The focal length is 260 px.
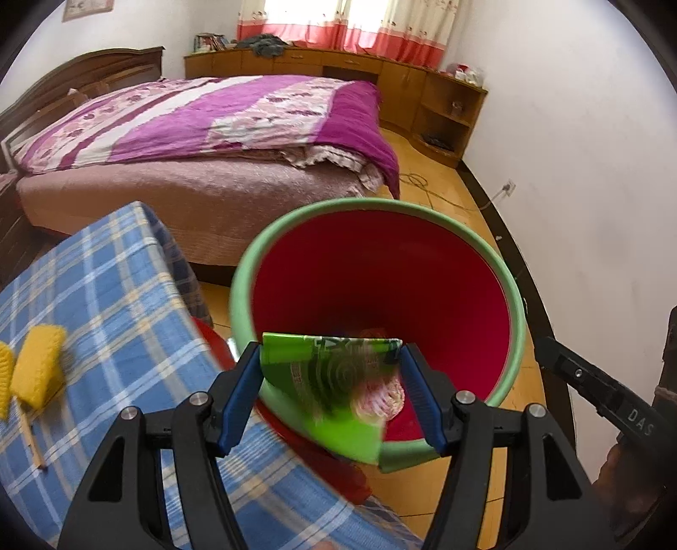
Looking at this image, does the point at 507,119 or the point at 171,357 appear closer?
the point at 171,357

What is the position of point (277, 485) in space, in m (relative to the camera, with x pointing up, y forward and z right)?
(-0.126, 0.119, -0.035)

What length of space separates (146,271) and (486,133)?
84.24 inches

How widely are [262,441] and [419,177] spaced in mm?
1894

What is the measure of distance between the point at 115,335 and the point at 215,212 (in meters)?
0.482

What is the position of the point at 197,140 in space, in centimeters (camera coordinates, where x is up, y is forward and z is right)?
(36.8, 54.3, -36.4)

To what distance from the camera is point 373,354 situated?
115 mm

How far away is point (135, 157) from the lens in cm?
53.9

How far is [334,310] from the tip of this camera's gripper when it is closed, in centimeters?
25.3

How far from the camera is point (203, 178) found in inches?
21.10

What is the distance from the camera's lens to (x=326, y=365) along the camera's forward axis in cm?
11.3

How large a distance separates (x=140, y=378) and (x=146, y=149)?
0.736 meters

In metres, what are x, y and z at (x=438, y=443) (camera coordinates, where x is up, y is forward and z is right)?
(-0.051, 0.064, 0.032)

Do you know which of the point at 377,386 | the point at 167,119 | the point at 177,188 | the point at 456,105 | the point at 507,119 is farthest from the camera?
the point at 456,105

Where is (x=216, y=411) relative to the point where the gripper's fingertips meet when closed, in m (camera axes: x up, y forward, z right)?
(-0.009, -0.059, -0.039)

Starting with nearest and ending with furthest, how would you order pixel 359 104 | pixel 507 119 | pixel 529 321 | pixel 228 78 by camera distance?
pixel 359 104 < pixel 529 321 < pixel 507 119 < pixel 228 78

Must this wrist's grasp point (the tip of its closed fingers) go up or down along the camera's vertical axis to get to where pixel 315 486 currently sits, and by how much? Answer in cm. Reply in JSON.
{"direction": "down", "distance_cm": 9.3}

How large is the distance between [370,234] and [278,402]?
0.209 meters

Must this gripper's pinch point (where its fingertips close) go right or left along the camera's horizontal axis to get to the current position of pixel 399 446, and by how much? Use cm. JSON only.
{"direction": "right", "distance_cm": 3.9}

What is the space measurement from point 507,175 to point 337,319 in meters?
1.540

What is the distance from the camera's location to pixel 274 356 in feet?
0.363

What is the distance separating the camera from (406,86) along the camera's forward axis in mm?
1960

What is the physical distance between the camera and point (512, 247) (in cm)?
119.0

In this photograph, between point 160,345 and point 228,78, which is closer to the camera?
point 160,345

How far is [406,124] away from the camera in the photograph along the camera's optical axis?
2.229 meters

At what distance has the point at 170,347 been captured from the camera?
6.54 inches

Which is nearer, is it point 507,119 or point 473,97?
point 507,119
